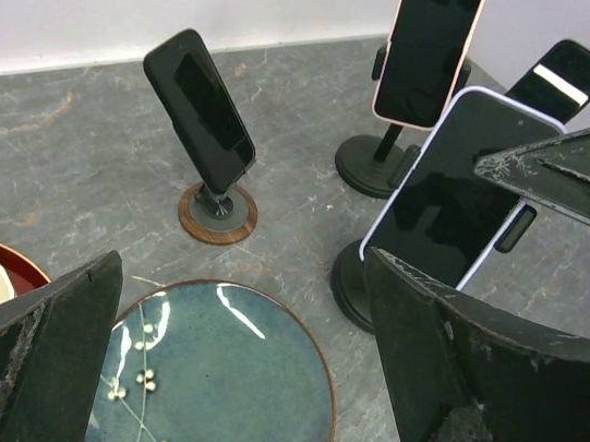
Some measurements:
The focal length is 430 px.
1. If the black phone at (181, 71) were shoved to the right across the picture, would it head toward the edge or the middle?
the middle
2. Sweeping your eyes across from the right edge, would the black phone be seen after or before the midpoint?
after
